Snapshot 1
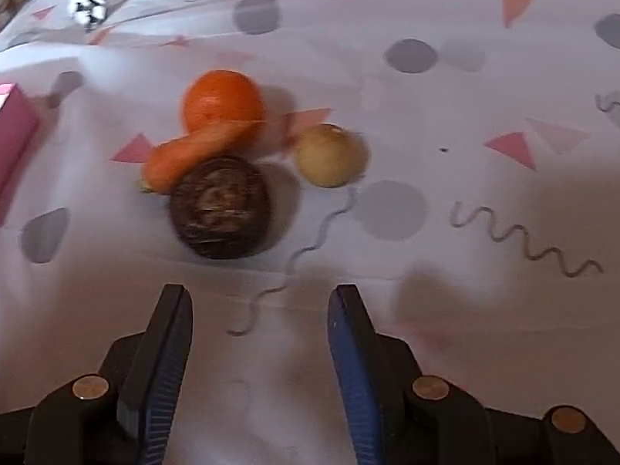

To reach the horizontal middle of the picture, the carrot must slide right.
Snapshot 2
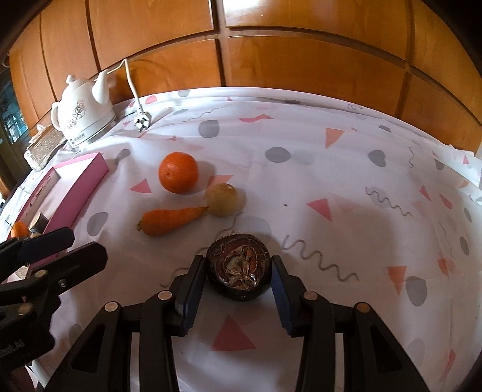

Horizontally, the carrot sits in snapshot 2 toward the left.
